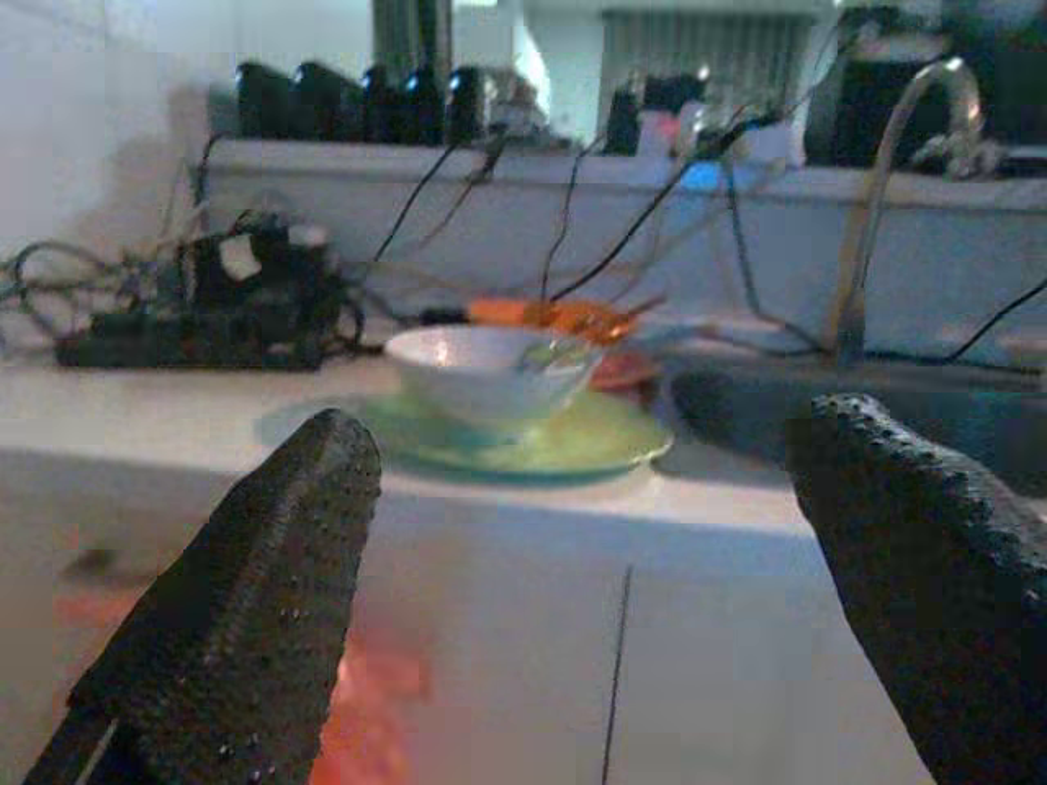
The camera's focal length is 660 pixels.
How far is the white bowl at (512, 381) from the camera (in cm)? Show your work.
Actual span: about 13.1 cm
Endpoints: (399, 373), (583, 386)
Apparent span = sqrt((583 - 399)^2 + (386 - 373)^2) = 184 px
Depth = focal length * actual span / apparent span = 660 * 13.1 / 184 = 47.0 cm
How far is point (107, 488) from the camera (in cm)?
44.5
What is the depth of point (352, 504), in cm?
8.9
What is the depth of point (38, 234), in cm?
69.7
